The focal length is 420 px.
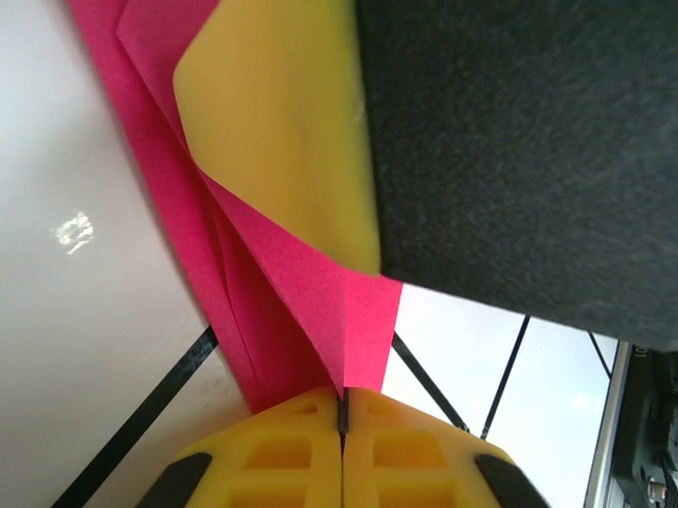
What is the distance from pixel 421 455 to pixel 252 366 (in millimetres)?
37

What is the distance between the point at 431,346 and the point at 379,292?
1.17 inches

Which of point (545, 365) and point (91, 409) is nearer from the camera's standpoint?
point (91, 409)

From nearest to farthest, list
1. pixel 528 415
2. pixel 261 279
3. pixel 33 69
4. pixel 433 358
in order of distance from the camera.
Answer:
1. pixel 33 69
2. pixel 261 279
3. pixel 433 358
4. pixel 528 415

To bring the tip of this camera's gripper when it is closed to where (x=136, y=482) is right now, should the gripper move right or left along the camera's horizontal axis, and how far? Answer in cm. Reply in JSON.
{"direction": "left", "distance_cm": 3.6}

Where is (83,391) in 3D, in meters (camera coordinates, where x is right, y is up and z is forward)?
(-0.041, -0.022, 0.068)

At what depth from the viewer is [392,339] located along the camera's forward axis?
117 mm

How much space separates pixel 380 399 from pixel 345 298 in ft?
0.094

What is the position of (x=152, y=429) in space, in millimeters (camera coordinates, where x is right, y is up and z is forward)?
(-33, -31, 74)

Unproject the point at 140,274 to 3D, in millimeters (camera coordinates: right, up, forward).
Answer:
(-35, -3, 75)

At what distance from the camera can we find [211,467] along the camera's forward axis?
0.062 m

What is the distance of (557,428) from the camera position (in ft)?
0.608

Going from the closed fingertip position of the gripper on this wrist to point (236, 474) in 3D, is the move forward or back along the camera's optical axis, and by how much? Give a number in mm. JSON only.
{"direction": "back", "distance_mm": 34}

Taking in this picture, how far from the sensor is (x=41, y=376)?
6.4 cm

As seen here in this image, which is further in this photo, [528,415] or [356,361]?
[528,415]

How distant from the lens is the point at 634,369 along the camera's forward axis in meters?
0.256

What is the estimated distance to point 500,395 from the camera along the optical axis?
0.154 m

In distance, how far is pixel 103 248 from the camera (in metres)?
0.071

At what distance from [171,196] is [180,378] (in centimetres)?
3.4

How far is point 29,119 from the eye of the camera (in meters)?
0.065

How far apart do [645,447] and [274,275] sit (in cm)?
26.6

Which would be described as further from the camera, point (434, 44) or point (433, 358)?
point (433, 358)

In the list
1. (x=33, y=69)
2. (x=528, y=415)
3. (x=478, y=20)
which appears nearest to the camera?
(x=478, y=20)

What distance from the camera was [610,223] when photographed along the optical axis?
0.038m

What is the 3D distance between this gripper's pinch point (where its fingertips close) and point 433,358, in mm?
45

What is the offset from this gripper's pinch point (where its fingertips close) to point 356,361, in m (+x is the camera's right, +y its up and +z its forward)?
(0.004, 0.008, 0.013)

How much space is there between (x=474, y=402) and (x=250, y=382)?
0.089 meters
